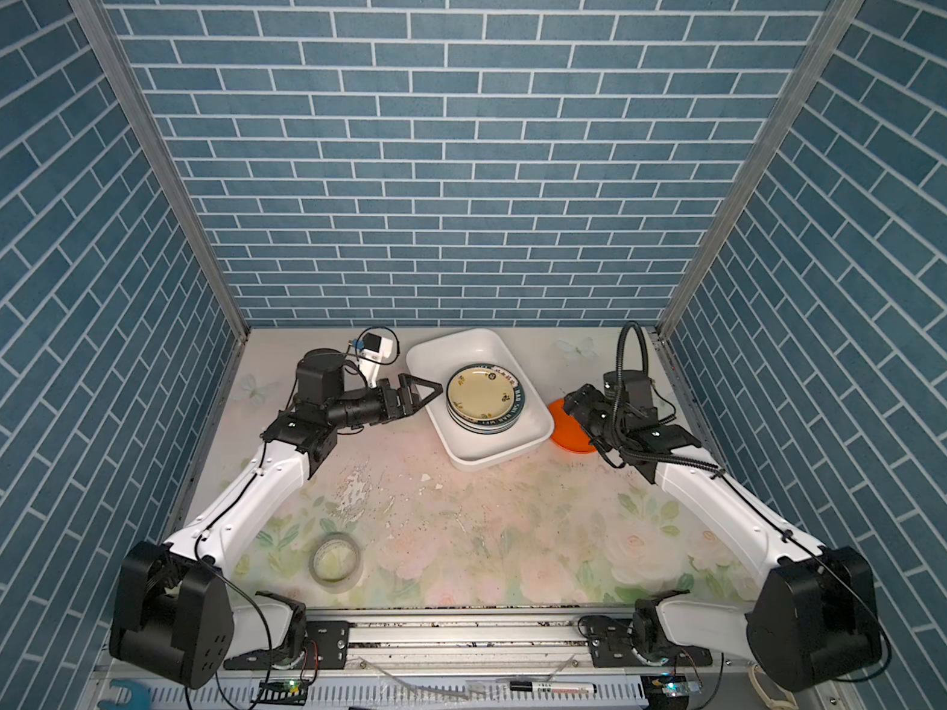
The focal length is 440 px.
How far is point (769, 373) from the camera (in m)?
0.89
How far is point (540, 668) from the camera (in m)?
0.73
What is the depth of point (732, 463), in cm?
100.7
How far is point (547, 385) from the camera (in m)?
1.12
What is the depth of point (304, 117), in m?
0.86
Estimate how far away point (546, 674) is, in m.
0.72
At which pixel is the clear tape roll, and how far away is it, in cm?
(336, 560), 84.7 cm
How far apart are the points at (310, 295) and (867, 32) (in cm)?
118.8
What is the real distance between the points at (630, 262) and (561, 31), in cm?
55.4
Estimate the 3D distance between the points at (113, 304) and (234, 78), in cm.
46.5
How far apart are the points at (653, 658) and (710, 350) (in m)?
0.71
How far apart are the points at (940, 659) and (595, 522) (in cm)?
47.0
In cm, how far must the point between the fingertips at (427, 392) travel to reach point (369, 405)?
11.9
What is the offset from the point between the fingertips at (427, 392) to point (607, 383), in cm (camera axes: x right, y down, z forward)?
27.6, -1.9, -9.0
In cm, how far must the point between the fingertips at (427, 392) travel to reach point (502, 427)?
30.0
